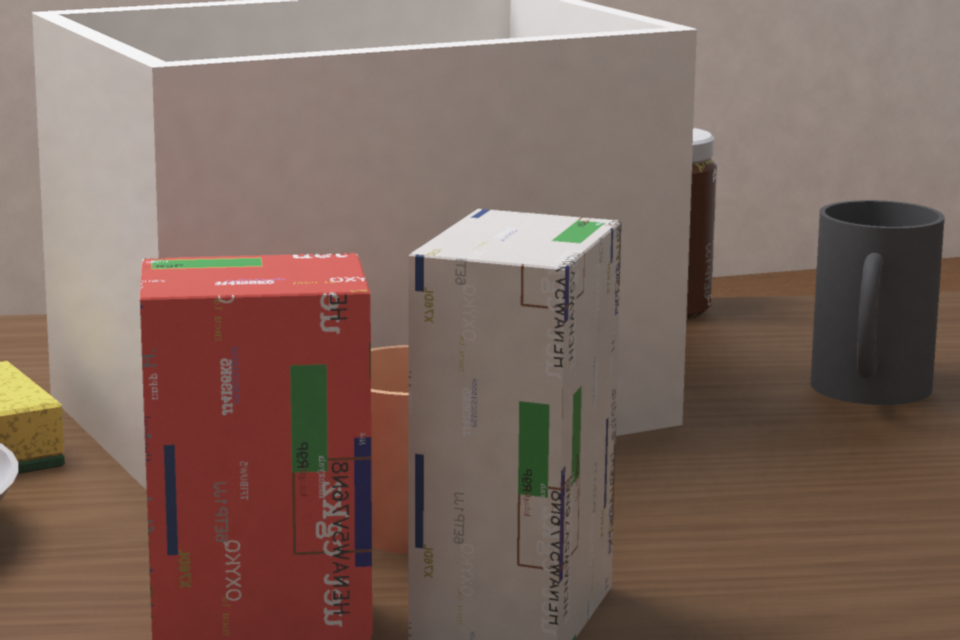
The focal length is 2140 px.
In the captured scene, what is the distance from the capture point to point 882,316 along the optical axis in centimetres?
121.3

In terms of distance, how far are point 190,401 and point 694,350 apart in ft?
1.77

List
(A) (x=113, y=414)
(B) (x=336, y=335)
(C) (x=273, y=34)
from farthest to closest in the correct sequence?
1. (C) (x=273, y=34)
2. (A) (x=113, y=414)
3. (B) (x=336, y=335)

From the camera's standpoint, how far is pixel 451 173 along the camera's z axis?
3.556 feet

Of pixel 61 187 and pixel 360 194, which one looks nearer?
pixel 360 194

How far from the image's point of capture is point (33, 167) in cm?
369.2

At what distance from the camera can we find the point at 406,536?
1.00m

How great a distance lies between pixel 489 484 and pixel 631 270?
297 mm

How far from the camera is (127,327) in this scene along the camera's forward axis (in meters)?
1.08

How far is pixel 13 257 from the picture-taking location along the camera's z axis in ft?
12.21

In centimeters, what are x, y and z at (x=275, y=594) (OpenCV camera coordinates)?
(-8.4, 11.2, 87.8)

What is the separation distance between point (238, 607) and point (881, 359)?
1.585ft

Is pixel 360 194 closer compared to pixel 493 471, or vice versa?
pixel 493 471

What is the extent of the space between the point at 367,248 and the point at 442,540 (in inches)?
8.87

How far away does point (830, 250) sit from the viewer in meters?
1.22

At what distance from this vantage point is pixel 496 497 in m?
0.88

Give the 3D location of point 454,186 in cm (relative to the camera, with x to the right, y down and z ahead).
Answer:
(-1.3, -6.8, 108.7)
